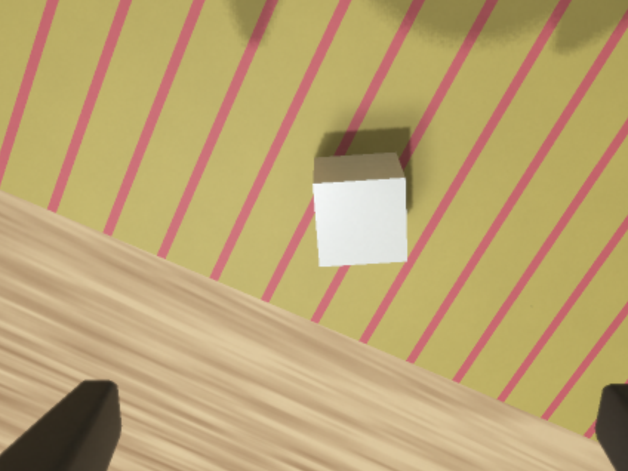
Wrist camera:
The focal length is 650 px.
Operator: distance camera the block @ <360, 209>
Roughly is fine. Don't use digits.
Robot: two hundred sixteen millimetres
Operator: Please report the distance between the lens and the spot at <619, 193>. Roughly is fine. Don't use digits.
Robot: two hundred forty-five millimetres
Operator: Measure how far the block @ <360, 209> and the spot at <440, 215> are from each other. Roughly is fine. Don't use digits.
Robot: forty-seven millimetres
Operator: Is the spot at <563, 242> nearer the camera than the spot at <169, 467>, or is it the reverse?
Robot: the spot at <563, 242>
